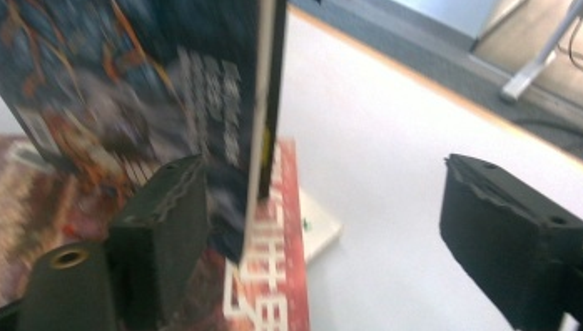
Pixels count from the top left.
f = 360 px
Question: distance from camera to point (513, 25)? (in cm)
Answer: 192.3

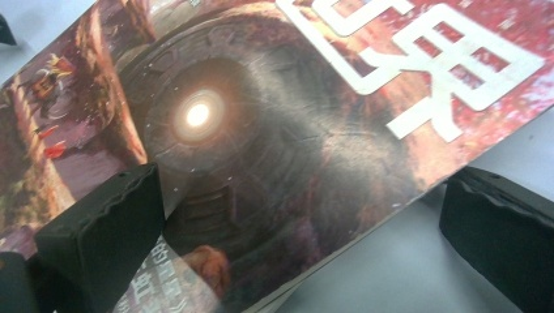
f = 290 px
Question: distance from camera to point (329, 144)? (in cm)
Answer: 8.8

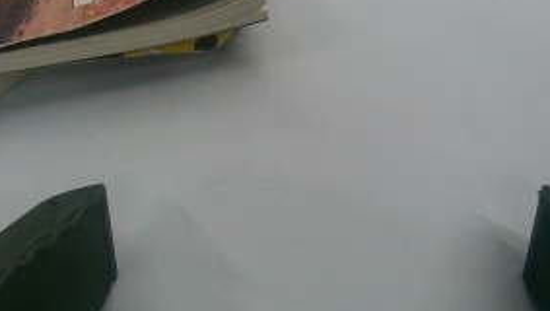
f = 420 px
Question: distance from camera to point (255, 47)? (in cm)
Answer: 12.8

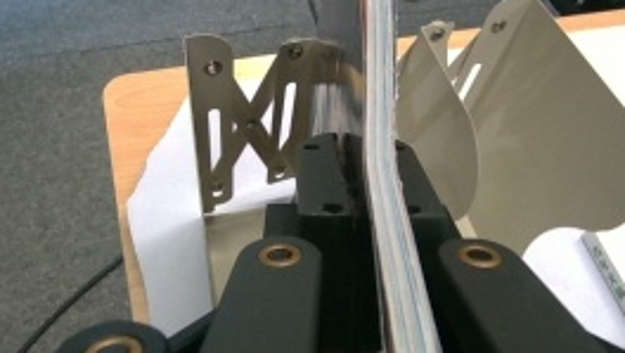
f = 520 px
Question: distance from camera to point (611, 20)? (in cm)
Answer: 60.8

